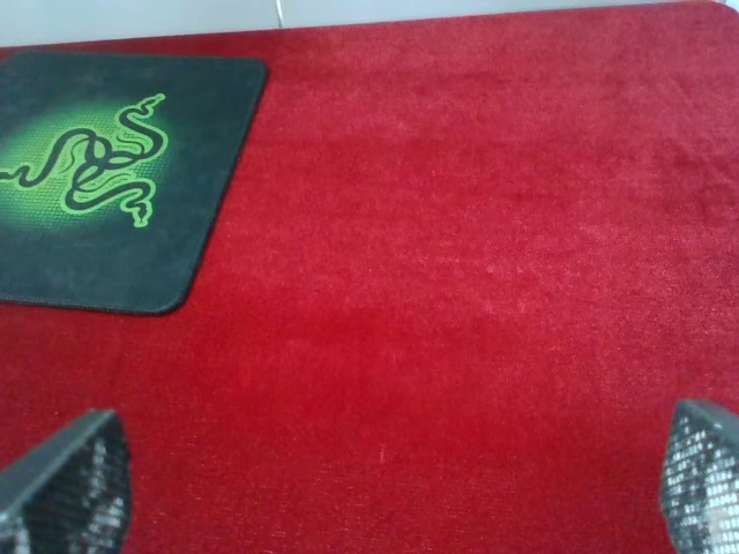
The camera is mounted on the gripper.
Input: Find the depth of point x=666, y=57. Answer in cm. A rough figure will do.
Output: 58 cm.
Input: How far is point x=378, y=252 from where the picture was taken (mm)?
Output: 472 mm.
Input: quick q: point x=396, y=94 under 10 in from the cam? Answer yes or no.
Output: No.
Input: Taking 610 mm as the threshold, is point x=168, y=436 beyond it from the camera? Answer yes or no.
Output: No.
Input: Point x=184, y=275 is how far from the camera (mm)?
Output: 470 mm.
